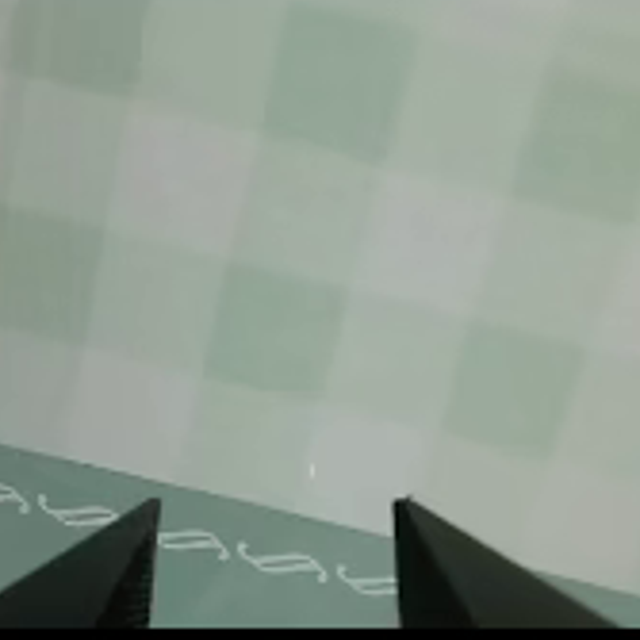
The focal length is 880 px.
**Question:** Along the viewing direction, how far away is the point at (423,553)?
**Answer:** approx. 17.1 cm

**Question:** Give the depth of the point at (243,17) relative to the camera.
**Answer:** approx. 27.6 cm

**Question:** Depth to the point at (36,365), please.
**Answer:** approx. 29.8 cm

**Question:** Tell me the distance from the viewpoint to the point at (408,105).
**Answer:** approx. 28.3 cm

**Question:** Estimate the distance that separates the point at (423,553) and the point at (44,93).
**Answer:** approx. 19.3 cm

